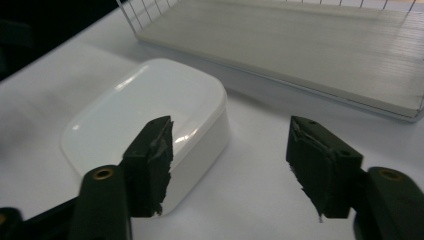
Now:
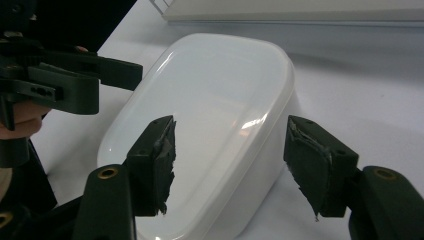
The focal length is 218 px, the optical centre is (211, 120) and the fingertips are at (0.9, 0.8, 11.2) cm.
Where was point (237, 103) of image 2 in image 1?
[183, 115]
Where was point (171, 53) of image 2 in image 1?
[141, 69]
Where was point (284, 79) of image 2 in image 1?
[218, 103]
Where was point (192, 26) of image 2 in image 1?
[159, 50]
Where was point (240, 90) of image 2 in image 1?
[187, 107]
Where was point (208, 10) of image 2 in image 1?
[175, 42]
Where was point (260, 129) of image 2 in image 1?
[192, 136]
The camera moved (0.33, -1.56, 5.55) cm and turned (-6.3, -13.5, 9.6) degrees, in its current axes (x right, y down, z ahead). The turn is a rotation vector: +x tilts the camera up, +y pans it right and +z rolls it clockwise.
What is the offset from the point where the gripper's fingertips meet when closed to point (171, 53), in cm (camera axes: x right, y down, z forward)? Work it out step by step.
Same point in image 1: (141, 69)
Lens distortion: small
With the camera's turn undone = (141, 69) rotated by (6.3, 13.5, -9.6) degrees = (184, 54)
Parallax in x = 184 - 171 = 13 px
Pixels from centre = 184 - 211 = -27 px
Depth = (focal length * move right - pixels from centre * move ahead) / parallax = (218 * 0.33 - (-27) * 5.55) / 13 = (71.94 - (-149.85)) / 13 = 221.79 / 13 = 17.1 cm
Right of the camera = (x - centre x) * depth / focal length = (171 - 211) * 17.1 / 218 = -3.1 cm
Down from the camera = (y - centre y) * depth / focal length = (53 - 120) * 17.1 / 218 = -5.3 cm
Offset = (right, down, depth) - fingertips = (-3.1, -5.3, 17.1) - (0.9, 0.8, 11.2) = (-4.0, -6.1, 5.9) cm
Between the fingers? no
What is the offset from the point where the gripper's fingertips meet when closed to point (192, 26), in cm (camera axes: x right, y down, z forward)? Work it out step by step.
Same point in image 1: (159, 50)
Lens distortion: small
With the camera's turn undone = (159, 50) rotated by (6.3, 13.5, -9.6) degrees = (197, 31)
Parallax in x = 197 - 192 = 5 px, too small to triangulate
Depth by eye: about 29.4 cm
Right of the camera = (x - centre x) * depth / focal length = (192 - 211) * 29.4 / 218 = -2.6 cm
Down from the camera = (y - centre y) * depth / focal length = (26 - 120) * 29.4 / 218 = -12.7 cm
Offset = (right, down, depth) - fingertips = (-2.6, -12.7, 29.4) - (0.9, 0.8, 11.2) = (-3.5, -13.5, 18.2) cm
Between the fingers? no
